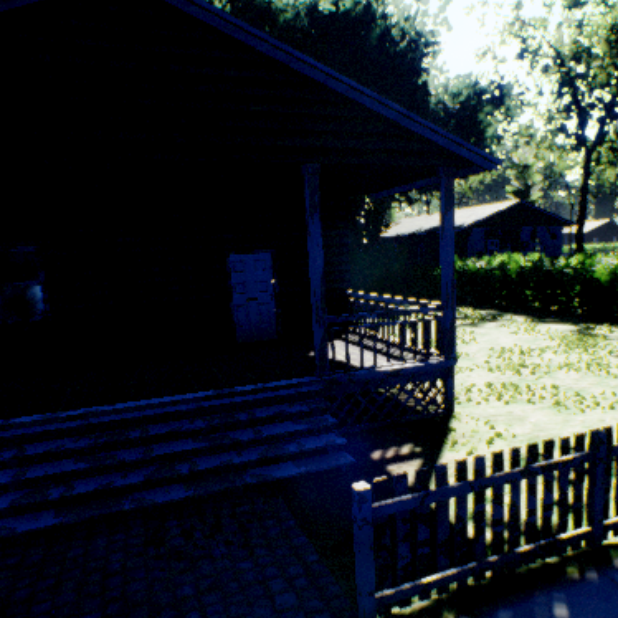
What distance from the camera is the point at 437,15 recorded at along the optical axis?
42320 mm

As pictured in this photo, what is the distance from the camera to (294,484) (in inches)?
281

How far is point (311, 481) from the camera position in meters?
7.07

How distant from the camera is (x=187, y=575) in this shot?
17.1 ft

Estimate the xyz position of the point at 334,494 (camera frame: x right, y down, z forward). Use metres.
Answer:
(0.35, 2.45, 6.74)

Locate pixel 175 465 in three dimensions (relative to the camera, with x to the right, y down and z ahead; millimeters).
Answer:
(-1788, 2151, 7226)

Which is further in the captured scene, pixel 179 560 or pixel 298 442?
pixel 298 442

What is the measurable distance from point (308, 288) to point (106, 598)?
966cm

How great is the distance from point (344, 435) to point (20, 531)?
190 inches

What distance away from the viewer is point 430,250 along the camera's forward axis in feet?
161

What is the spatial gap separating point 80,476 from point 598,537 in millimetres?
6882

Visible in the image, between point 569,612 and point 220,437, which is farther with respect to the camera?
point 220,437

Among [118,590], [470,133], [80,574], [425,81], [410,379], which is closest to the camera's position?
[118,590]

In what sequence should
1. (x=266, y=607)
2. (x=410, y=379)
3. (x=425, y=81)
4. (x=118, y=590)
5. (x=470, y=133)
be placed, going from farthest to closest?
1. (x=470, y=133)
2. (x=425, y=81)
3. (x=410, y=379)
4. (x=118, y=590)
5. (x=266, y=607)

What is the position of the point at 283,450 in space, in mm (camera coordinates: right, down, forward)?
(-349, 2041, 7467)

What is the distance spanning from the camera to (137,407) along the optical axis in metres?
7.83

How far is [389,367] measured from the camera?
9187mm

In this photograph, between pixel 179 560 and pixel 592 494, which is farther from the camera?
pixel 179 560

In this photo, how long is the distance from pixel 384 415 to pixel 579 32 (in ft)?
146

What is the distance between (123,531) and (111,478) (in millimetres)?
886

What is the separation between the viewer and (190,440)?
760cm

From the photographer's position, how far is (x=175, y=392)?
8782 mm

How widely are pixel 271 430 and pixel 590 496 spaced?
14.5 feet
